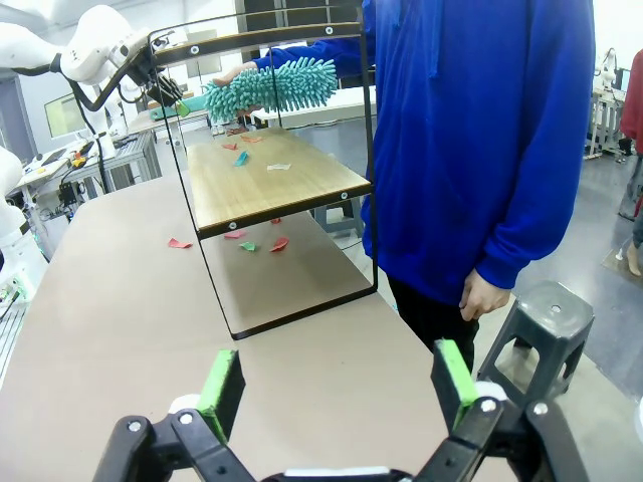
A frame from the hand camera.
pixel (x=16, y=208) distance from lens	740 millimetres
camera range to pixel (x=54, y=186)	1948 millimetres
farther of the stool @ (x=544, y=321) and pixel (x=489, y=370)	pixel (x=489, y=370)
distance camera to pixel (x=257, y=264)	582 millimetres
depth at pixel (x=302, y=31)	303 millimetres
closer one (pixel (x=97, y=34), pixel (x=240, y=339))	pixel (x=240, y=339)
